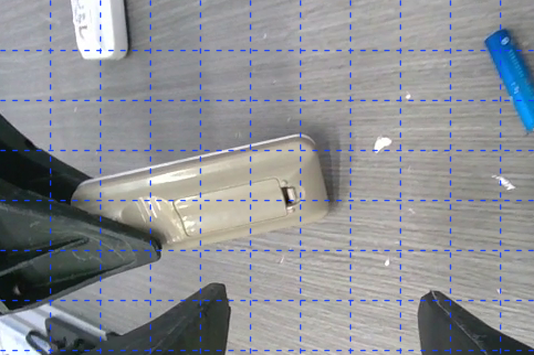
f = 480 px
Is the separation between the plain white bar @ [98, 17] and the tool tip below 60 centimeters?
yes
